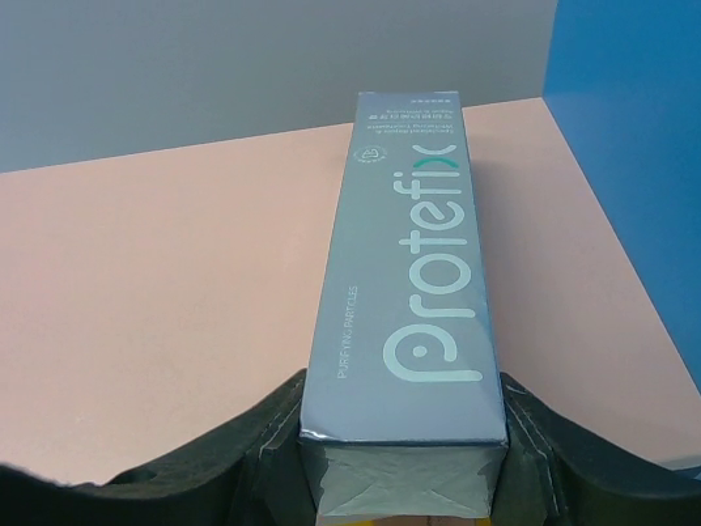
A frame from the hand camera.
> How far does the hand need to go straight ahead to be even with the silver toothpaste box near (408, 259)? (Unit: metres)
0.024 m.
